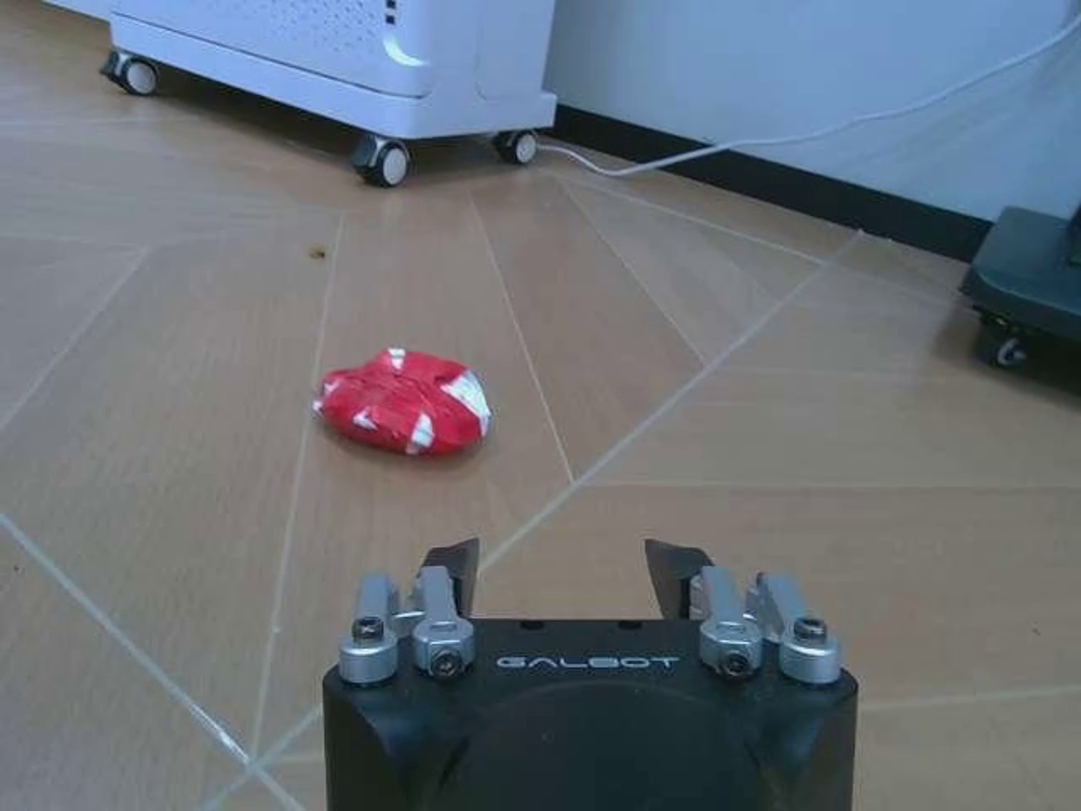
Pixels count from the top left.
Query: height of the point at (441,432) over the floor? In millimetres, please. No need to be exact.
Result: 22
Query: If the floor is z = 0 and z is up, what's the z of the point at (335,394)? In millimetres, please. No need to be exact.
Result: 27
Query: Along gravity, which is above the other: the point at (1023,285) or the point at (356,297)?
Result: point at (1023,285)
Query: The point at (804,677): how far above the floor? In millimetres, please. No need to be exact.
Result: 121
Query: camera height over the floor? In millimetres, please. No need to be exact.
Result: 219
